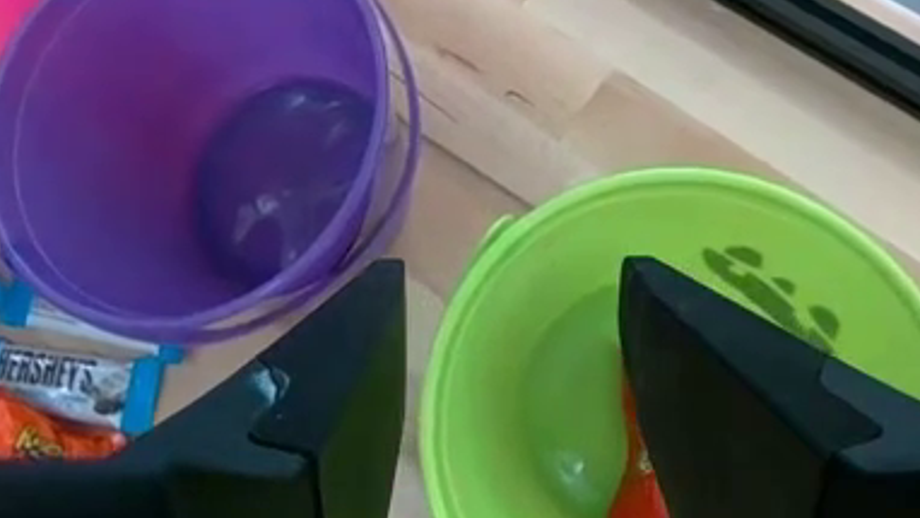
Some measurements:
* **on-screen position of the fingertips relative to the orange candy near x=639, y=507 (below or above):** above
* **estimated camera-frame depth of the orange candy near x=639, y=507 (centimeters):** 29.9
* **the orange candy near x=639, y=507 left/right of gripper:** right
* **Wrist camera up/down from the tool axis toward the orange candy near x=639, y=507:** down
